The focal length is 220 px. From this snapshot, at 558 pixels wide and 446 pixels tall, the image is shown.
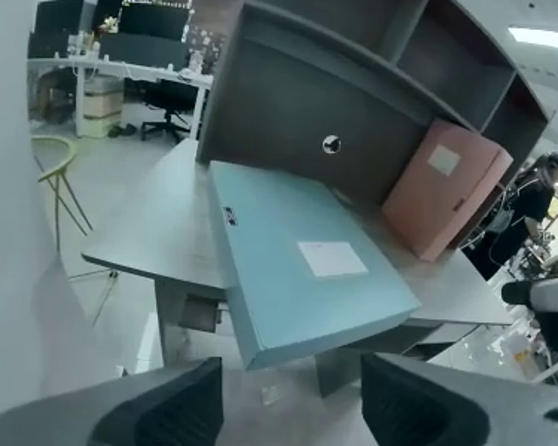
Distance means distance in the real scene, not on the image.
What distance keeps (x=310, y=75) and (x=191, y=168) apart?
1.179 ft

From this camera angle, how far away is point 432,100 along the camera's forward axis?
42.8 centimetres

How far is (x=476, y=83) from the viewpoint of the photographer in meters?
0.460

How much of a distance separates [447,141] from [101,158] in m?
2.320

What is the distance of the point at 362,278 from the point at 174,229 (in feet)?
0.860

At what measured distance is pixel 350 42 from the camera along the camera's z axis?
0.361m

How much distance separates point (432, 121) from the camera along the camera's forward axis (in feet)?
1.801

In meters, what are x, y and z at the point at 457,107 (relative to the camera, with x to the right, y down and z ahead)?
(0.519, -0.359, 0.523)

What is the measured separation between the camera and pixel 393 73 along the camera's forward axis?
0.404 meters

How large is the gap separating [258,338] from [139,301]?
0.974 metres

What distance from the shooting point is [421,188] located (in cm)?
54.3

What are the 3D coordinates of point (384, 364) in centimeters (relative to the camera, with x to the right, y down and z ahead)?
(4.2, 5.6, 7.3)

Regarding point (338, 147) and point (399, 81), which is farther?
point (338, 147)

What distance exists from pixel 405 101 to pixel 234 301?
25.31 inches

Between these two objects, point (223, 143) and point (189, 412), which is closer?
point (189, 412)

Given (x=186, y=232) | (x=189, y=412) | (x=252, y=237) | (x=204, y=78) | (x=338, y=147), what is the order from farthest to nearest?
(x=204, y=78)
(x=338, y=147)
(x=186, y=232)
(x=252, y=237)
(x=189, y=412)

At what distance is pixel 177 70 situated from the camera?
1630mm

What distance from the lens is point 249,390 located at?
74.0 centimetres

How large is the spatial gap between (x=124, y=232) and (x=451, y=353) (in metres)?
2.004

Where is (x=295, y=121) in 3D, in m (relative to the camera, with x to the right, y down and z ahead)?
(0.041, -0.269, 0.570)

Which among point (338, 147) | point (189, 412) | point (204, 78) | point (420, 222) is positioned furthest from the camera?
point (204, 78)

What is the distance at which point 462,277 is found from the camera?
528 mm

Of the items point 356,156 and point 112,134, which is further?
point 112,134
